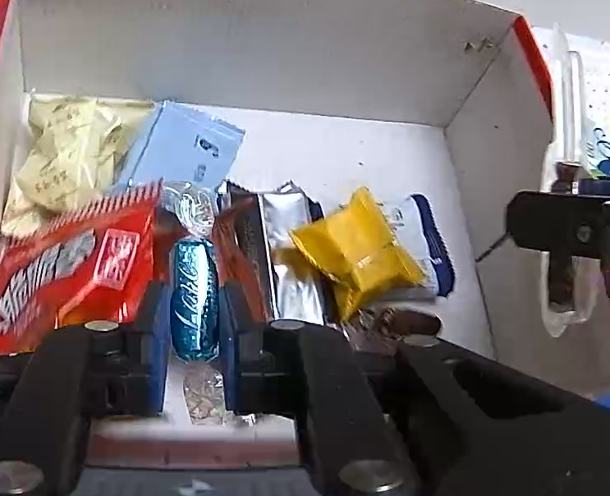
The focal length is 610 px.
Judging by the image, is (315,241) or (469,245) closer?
(315,241)

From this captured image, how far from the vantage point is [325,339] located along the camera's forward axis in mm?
104

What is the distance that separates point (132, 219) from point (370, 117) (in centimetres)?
20.5

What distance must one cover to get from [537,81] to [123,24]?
0.739ft

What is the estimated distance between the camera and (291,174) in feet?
1.176

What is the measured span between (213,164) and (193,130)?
0.027m

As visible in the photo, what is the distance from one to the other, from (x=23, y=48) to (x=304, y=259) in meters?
0.188

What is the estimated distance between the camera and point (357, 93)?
0.370m

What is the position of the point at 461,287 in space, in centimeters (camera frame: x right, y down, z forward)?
(9.4, 2.5, 36.0)

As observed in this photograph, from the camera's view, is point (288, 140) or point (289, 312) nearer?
point (289, 312)

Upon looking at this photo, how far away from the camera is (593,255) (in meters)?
0.166

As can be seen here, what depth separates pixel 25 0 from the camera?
0.871 ft

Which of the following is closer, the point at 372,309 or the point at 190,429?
the point at 190,429

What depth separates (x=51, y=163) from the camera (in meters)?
0.269

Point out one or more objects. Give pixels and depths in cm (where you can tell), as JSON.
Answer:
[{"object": "pale yellow bag", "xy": [68, 157], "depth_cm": 26.8}, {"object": "red packet", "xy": [76, 268], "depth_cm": 22.3}, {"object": "light blue sachet", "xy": [187, 153], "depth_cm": 32.1}, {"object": "yellow snack", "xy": [355, 255], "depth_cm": 29.9}, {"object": "blue foil-wrapped candy", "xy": [193, 298]}, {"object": "red box", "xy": [487, 79], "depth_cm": 35.8}]

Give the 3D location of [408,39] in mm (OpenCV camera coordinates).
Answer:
(62, -116, 333)

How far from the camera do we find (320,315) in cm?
29.2

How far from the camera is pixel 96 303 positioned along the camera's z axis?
0.220m
